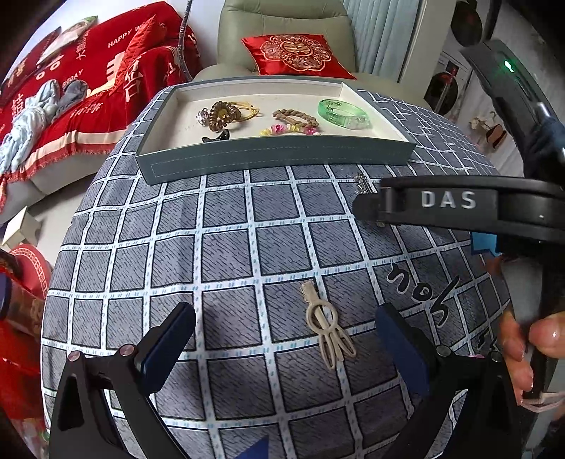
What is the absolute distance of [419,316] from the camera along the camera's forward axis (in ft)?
0.429

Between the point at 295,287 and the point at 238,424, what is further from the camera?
the point at 295,287

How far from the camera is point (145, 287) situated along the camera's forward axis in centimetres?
12.5

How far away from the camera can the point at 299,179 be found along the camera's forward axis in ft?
0.625

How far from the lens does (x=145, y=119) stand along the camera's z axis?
0.239 m

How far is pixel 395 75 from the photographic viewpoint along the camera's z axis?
85.3 centimetres

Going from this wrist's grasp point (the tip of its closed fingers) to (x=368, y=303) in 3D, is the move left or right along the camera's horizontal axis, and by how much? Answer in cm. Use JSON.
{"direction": "right", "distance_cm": 5.6}

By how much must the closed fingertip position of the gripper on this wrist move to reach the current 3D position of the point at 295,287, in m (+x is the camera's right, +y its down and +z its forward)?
(0.007, -0.006, 0.006)

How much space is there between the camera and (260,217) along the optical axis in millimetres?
163

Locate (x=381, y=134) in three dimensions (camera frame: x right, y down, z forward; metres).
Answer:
(0.135, -0.150, 0.257)

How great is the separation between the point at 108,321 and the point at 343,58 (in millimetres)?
1429

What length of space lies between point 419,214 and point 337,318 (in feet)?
0.255

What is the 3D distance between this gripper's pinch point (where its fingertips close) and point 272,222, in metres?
0.059

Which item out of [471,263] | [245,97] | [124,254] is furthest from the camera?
[245,97]

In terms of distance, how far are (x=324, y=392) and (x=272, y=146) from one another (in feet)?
0.611

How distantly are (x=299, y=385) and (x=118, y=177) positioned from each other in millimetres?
249

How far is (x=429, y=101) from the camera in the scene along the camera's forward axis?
117.0 cm

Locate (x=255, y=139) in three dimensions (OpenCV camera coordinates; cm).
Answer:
(-2.4, -8.4, 16.4)

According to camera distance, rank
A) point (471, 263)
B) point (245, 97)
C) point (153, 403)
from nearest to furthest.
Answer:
point (153, 403) → point (471, 263) → point (245, 97)

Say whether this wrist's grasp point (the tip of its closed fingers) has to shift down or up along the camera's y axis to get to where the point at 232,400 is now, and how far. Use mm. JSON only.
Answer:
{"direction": "down", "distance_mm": 54}

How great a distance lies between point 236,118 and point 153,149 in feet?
0.343

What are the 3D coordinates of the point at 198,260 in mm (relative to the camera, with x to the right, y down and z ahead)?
(-59, 13, 140)

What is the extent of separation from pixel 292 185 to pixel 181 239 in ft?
0.336

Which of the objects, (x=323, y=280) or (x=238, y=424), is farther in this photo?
(x=323, y=280)

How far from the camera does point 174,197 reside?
16.7 cm

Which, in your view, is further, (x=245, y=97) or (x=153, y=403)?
(x=245, y=97)

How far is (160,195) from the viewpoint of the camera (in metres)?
0.168
